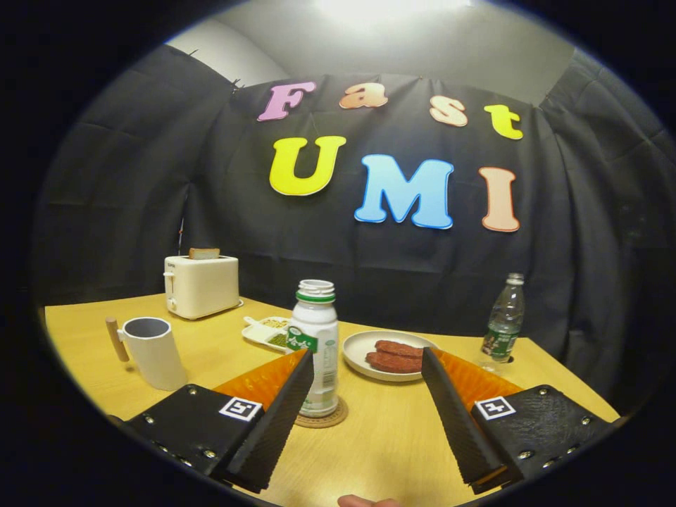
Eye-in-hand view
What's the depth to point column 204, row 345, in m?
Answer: It's about 0.370 meters away.
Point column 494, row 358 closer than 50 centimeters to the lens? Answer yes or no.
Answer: yes
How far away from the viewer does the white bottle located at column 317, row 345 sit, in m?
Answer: Approximately 0.207 meters.
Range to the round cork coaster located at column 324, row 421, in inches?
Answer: 8.2 inches.
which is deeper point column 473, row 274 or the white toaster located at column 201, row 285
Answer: Point column 473, row 274.
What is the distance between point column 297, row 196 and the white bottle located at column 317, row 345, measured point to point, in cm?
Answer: About 81.7 centimeters.
